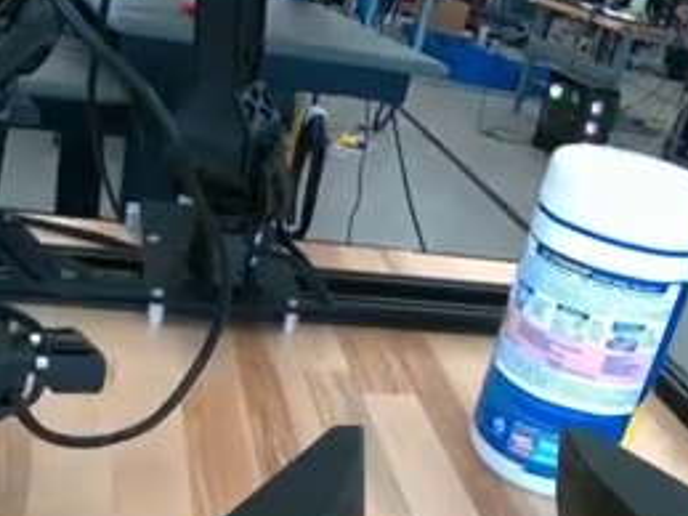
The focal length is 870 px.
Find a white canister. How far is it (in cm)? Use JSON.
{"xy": [625, 219], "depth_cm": 49.5}
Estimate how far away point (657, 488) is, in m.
0.09
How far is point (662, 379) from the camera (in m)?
0.75
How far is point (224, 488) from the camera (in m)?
0.51
